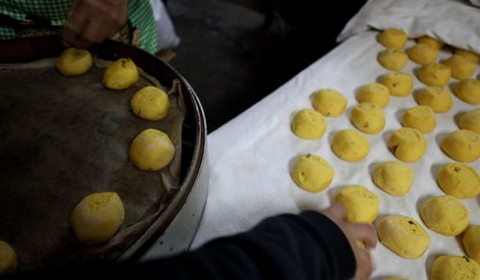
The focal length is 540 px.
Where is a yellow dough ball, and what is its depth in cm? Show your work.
Position in the image: (97, 217)
Endpoints: (77, 237), (119, 197)
Size in the image = √((119 - 77)² + (237 - 197)²) = 58 px
True size ≈ 7.2 cm
Depth = focal length × true size / size in the image = 540 × 7.2 / 58 = 67.0 cm
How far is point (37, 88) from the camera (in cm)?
83.5
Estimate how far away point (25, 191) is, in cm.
71.1
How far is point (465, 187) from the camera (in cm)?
84.8
